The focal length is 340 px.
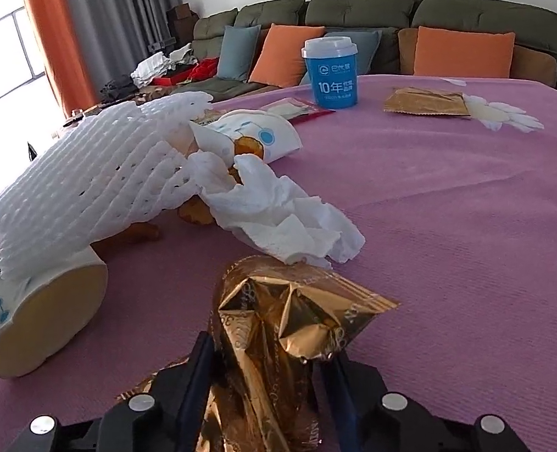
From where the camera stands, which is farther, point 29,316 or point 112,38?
point 112,38

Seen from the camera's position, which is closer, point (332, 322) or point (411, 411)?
point (411, 411)

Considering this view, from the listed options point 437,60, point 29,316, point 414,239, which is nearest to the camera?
point 29,316

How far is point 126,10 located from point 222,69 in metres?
1.930

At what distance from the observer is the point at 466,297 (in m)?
0.131

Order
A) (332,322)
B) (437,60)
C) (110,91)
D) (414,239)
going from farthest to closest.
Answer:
(110,91) → (437,60) → (414,239) → (332,322)

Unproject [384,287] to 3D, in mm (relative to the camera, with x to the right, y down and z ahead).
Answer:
(48, 27, 145)

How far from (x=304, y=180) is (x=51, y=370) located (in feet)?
0.642

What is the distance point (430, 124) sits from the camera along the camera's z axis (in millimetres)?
282

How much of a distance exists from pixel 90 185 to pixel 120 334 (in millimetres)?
74

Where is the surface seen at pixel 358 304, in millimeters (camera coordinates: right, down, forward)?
(23, 22, 92)

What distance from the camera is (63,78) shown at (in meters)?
2.781

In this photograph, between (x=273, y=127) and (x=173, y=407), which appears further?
(x=273, y=127)

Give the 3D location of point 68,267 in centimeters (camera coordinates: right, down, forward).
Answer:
(-9.5, 1.7, 13.1)

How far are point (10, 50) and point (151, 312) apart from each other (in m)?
4.581

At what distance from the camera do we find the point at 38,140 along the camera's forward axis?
3.299 meters

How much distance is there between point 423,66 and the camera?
1130mm

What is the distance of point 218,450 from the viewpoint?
0.083 metres

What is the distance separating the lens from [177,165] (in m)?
0.158

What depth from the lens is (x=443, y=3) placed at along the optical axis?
112.9cm

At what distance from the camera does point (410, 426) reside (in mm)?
61

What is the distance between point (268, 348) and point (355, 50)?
0.325 meters

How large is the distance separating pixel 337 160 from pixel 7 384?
0.865ft
